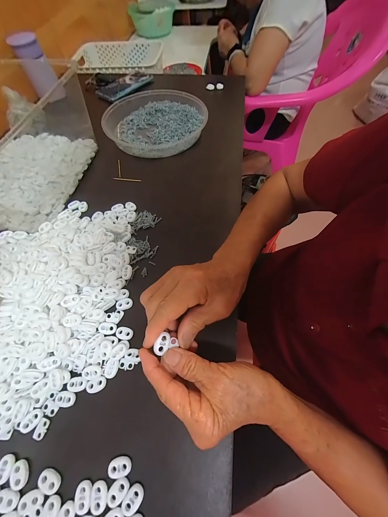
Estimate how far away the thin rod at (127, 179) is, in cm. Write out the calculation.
Edge pixels: (113, 178), (141, 181)
Real size: about 5.7 cm
Size in pixels = sqrt((141 - 113)^2 + (181 - 178)^2) = 28 px
Focal length: about 210 px
Distance = focal length * real size / size in pixels = 210 * 5.7 / 28 = 42.8 cm
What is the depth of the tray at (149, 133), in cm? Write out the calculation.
Edge pixels: (100, 121), (207, 121)
Real size: about 25.0 cm
Size in pixels = 207 - 100 = 107 px
Distance = focal length * real size / size in pixels = 210 * 25.0 / 107 = 49.1 cm
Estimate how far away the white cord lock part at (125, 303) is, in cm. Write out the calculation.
Edge pixels: (116, 307), (132, 301)
Real size: about 2.5 cm
Size in pixels = sqrt((132 - 116)^2 + (307 - 301)^2) = 17 px
Distance = focal length * real size / size in pixels = 210 * 2.5 / 17 = 30.9 cm
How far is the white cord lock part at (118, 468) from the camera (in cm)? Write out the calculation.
Edge pixels: (107, 467), (131, 467)
Real size: about 2.4 cm
Size in pixels = 131 - 107 = 24 px
Distance = focal length * real size / size in pixels = 210 * 2.4 / 24 = 21.0 cm
